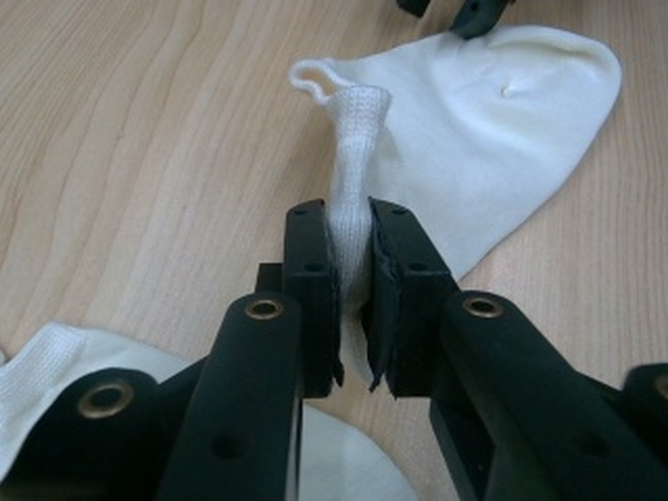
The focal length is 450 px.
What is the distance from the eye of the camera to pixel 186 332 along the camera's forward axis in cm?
14.3

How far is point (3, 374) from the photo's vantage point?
0.451 feet

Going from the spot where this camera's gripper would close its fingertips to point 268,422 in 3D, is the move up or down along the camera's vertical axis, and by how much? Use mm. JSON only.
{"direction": "down", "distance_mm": 25}

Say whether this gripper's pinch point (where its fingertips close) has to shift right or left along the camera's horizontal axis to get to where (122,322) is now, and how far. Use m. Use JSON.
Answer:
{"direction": "left", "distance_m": 0.070}

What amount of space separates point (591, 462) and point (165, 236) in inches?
5.70

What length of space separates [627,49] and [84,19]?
25.9cm

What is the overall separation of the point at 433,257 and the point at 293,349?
3.5 cm

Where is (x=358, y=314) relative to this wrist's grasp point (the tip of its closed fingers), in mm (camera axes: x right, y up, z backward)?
(5, -20, -2)

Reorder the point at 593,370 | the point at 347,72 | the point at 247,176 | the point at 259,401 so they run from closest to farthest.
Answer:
1. the point at 259,401
2. the point at 593,370
3. the point at 247,176
4. the point at 347,72

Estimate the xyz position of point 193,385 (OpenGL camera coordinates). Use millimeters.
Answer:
(-22, -21, -69)

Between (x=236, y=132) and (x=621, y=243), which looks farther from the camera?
(x=236, y=132)

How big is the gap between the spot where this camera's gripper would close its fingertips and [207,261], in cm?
6.6

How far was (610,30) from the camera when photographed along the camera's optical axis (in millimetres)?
208

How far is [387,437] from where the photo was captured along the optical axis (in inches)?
5.01

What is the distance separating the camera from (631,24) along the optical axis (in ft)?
0.69

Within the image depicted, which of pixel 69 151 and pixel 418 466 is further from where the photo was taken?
pixel 69 151

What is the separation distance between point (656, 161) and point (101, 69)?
236 mm

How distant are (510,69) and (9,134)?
0.21m

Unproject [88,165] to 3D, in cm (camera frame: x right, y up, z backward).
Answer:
(-9.9, 3.4, -17.8)

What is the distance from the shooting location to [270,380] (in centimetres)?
6.1

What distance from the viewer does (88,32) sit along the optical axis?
22.1 cm

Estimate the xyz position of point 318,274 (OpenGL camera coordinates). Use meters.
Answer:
(-0.003, -0.004, -0.083)

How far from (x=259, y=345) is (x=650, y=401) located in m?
0.05

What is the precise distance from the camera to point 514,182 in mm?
164

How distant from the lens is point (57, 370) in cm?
13.8

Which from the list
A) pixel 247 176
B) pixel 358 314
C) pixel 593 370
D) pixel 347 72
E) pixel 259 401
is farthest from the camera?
pixel 347 72
